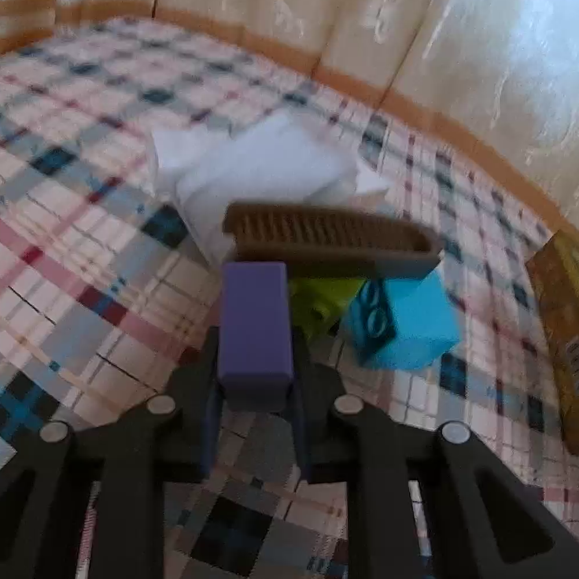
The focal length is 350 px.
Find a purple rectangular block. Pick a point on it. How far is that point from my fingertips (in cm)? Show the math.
Where the fingertips would meet: at (254, 341), depth ~ 13.1 cm
Purple rectangular block: at (255, 332), depth ~ 9.6 cm
Ahead = object depth - fingertip depth = 9.6 - 13.1 = -3.5 cm
Right of the fingertips ~ 0.0 cm
Down from the fingertips ~ -1.2 cm
Distance = sqrt(ahead**2 + right**2 + down**2) = sqrt((-3.5)**2 + 0.0**2 + (-1.2)**2) = 3.7 cm
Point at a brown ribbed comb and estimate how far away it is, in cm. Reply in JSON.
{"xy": [323, 237], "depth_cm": 12.7}
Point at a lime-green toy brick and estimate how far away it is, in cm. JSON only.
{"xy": [317, 301], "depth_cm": 12.9}
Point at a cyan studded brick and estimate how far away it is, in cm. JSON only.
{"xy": [403, 321], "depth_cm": 13.2}
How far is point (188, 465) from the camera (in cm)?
6.6
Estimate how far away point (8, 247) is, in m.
0.133
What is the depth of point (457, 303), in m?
0.198
